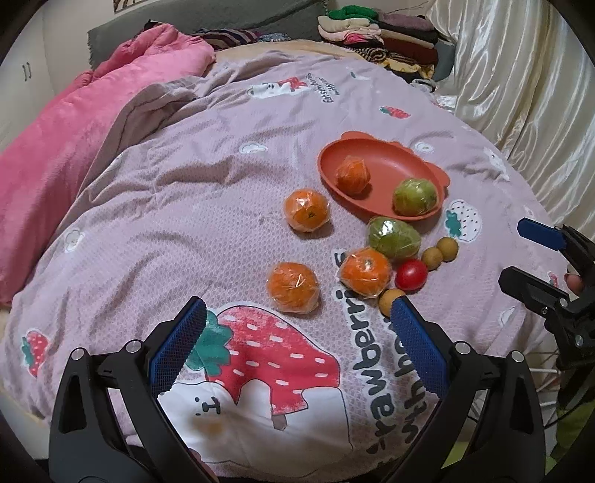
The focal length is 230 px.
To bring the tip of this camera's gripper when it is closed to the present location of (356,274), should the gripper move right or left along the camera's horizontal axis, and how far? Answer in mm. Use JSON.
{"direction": "right", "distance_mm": 47}

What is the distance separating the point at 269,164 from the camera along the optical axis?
249 millimetres

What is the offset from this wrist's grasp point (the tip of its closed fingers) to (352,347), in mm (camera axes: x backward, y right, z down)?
(-25, 42, 48)

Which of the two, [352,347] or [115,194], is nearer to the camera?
[352,347]

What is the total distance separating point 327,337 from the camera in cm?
16.0

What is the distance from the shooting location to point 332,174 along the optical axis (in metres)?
0.263

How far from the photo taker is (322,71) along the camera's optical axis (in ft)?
1.886

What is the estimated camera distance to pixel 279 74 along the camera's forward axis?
526 mm

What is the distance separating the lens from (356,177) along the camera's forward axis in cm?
23.5

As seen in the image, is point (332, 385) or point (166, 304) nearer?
point (332, 385)

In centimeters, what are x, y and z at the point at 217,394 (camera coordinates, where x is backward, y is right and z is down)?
(-12.6, -5.6, 11.0)

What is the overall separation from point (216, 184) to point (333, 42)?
71.12 inches

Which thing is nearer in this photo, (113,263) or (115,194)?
(113,263)

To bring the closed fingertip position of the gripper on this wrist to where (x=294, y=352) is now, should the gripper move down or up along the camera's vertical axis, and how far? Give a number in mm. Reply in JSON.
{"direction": "down", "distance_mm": 48}

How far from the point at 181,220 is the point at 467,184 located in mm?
397

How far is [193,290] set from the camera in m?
0.170

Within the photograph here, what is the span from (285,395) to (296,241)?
13.0cm

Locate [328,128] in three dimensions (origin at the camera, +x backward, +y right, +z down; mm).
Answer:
(-327, 48, -170)

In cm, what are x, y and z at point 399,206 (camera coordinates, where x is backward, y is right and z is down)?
(-22.3, 10.7, -3.3)

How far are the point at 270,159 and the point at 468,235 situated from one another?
26.0cm

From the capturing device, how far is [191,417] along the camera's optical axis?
0.349 feet

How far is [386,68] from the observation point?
1210 mm

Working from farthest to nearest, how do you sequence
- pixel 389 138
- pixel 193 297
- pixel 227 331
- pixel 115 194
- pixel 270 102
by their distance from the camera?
pixel 270 102
pixel 389 138
pixel 115 194
pixel 227 331
pixel 193 297

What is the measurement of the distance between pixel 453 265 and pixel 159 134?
1.507 feet

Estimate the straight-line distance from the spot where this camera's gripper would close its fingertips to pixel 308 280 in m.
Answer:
0.032

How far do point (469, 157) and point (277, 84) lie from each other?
0.442 m

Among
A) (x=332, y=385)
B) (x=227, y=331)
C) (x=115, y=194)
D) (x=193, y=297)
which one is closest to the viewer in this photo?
(x=193, y=297)
